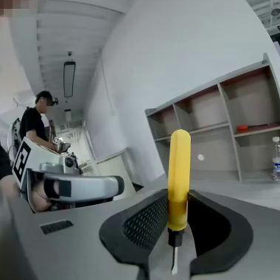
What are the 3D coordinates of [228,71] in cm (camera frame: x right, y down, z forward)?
(45.4, -38.3, 41.2)

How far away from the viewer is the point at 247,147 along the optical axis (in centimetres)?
43.1

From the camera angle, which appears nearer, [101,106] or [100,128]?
[101,106]

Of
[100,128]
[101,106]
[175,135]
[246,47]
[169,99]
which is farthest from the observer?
[100,128]

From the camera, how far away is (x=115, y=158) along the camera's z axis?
1.251 metres

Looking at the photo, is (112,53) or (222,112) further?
(112,53)

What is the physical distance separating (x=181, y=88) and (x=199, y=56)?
0.251 m

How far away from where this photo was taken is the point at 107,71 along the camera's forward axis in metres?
1.637

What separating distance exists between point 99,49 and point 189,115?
216.0 cm

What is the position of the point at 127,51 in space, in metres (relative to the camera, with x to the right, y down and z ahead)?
(-0.215, -1.011, 1.128)

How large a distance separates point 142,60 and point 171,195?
1.178 m

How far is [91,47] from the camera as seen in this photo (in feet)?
5.537

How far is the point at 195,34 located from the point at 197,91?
436 millimetres

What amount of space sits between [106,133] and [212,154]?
204.1cm

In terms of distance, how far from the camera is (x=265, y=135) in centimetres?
33.5

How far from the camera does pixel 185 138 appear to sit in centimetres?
10.3

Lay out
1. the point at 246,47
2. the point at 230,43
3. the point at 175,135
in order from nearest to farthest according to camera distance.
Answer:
the point at 175,135 → the point at 246,47 → the point at 230,43

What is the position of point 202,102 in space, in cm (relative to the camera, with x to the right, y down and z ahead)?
(38.3, -24.2, 60.6)

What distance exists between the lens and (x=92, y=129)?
10.948ft

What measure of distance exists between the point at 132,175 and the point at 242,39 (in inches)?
79.80

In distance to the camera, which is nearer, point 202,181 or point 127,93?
point 202,181

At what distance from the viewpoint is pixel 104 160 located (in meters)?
1.188

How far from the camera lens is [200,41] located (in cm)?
48.3
